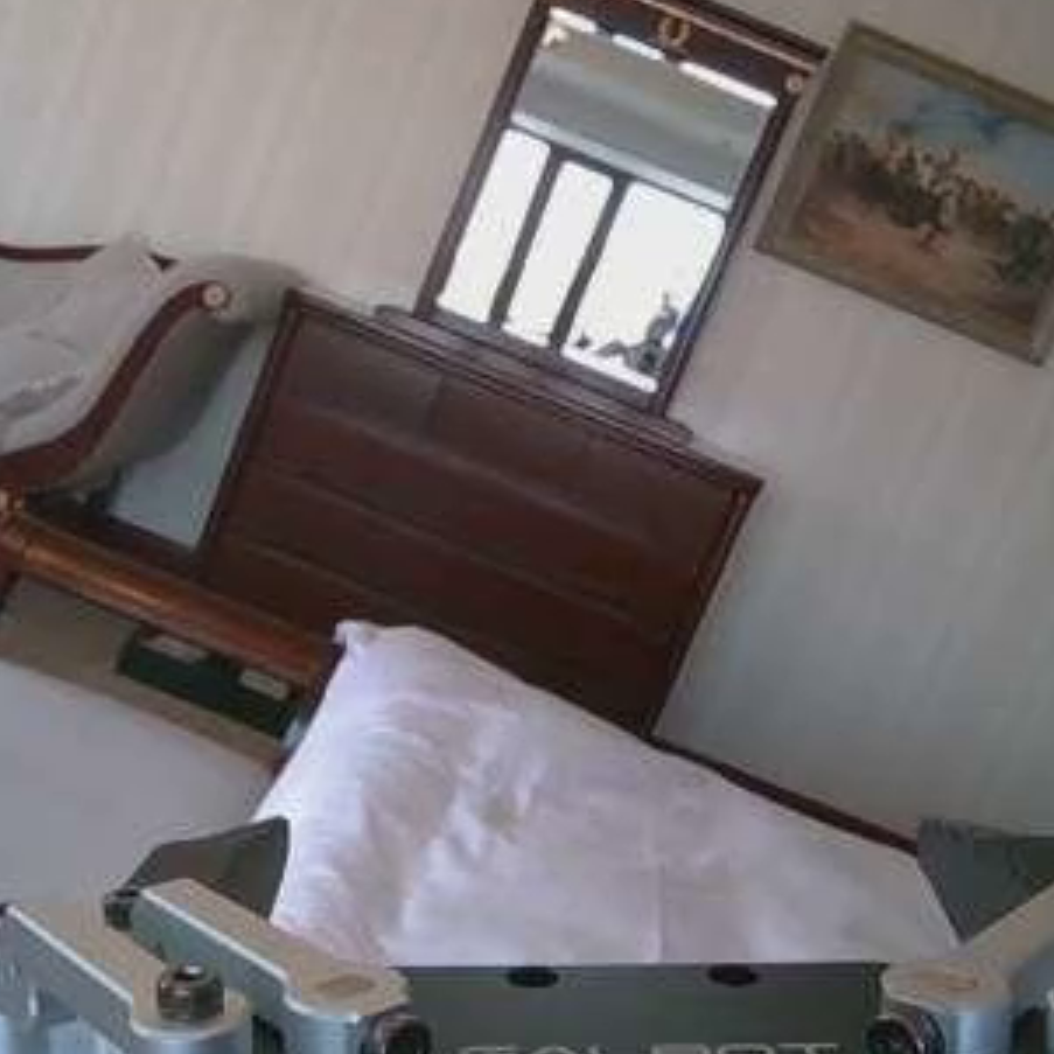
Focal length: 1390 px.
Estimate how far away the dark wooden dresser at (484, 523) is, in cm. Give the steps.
Real span ≈ 111.8 cm
Edges: (245, 428), (700, 610)
Span in pixels = √((700 - 245)² + (610 - 428)²) = 490 px
Depth = focal length × real span / span in pixels = 1390 × 111.8 / 490 = 317.1 cm
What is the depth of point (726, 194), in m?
3.44
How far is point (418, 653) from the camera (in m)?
1.71
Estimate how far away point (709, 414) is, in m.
3.56
